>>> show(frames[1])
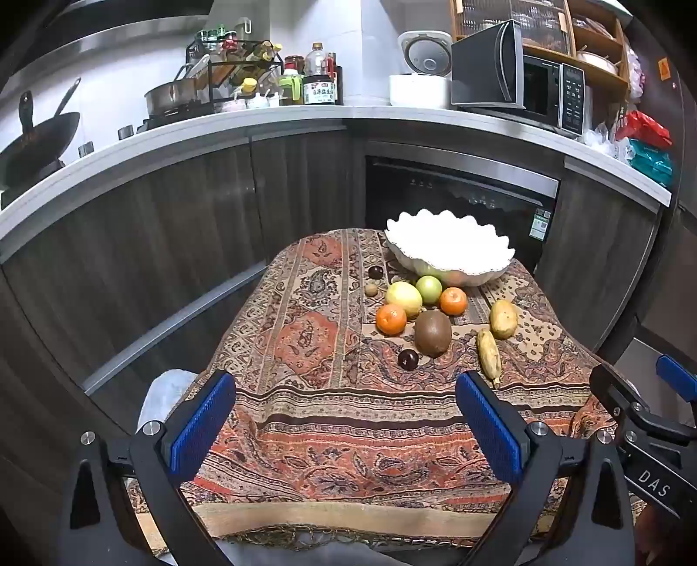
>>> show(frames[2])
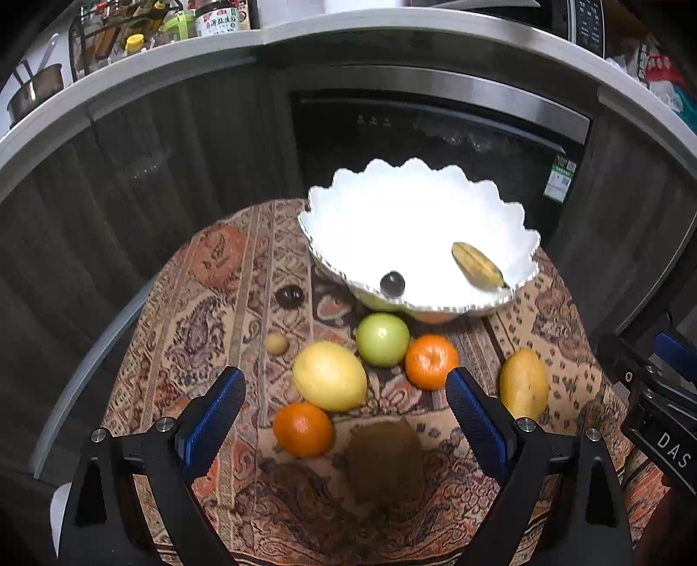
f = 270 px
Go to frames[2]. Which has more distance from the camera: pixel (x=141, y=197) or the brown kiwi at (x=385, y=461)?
pixel (x=141, y=197)

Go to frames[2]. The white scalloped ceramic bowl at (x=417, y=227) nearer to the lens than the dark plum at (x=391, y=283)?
nope

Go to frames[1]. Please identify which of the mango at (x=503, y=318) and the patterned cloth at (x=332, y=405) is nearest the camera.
the patterned cloth

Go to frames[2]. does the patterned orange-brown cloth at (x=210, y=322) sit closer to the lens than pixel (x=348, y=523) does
nope

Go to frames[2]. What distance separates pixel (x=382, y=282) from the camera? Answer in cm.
27.5 centimetres

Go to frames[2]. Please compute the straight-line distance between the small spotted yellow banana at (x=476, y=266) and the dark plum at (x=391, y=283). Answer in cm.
9.7 centimetres

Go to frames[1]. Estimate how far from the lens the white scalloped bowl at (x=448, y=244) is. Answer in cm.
60.3 centimetres

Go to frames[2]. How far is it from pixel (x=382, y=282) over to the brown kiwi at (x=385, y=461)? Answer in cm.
17.5 centimetres

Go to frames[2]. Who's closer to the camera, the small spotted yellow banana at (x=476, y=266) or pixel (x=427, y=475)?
pixel (x=427, y=475)

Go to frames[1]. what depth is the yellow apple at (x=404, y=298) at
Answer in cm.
41.0 centimetres

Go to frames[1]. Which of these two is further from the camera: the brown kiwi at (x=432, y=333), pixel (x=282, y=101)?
pixel (x=282, y=101)

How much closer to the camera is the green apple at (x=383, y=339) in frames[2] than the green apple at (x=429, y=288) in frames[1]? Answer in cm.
21.9 centimetres

